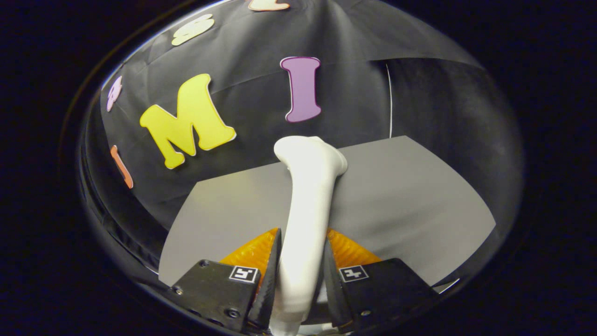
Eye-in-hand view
Of the black cloth wall seen at x=354, y=84 and the grey tabletop seen at x=410, y=200, the camera is closer to the grey tabletop.
The camera's distance to the spot at pixel x=350, y=207 comes out to 169 mm.
By my estimate, the spot at pixel x=187, y=176 is 492 mm from the camera.
Looking through the camera, the spot at pixel x=389, y=126 is about 544 mm away.
From the lens, the spot at pixel x=225, y=196 is about 237 mm away.
The vector from the black cloth wall seen at x=354, y=84 to the grey tabletop seen at x=410, y=200 has a length of 516 mm.
The depth of the spot at pixel x=371, y=232 is 133 mm.
The spot at pixel x=208, y=107 lies at roughly 379 mm from the camera.
